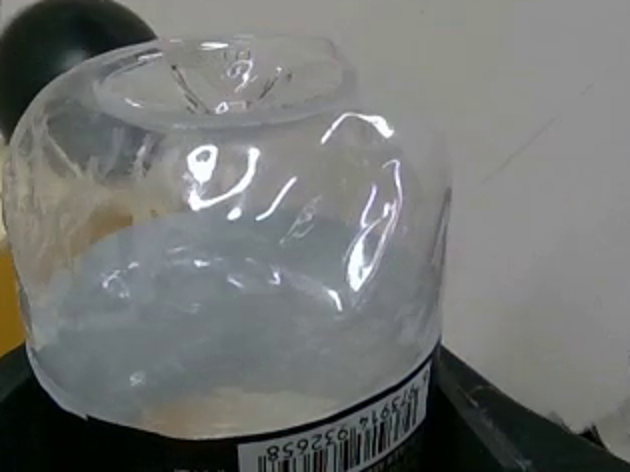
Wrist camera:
Is the surface at (483, 461) at less than 50 mm from the camera?
A. No
B. Yes
-> A.
What's the distance between the surface at (195, 245) and the surface at (75, 259)?
-> 17 mm
The surface at (463, 341) vs the surface at (75, 259): is the first one farther from the camera?
A. No
B. Yes
-> B.
What is the depth value of the surface at (531, 73)?
A. 327 mm
B. 1010 mm
C. 575 mm
-> C.
Estimate the real-world distance between the surface at (335, 261) and the surface at (353, 431).
-> 22 mm
Please determine how far apart the surface at (463, 341) and the surface at (483, 461) are.
A. 654 mm
B. 363 mm
-> A.
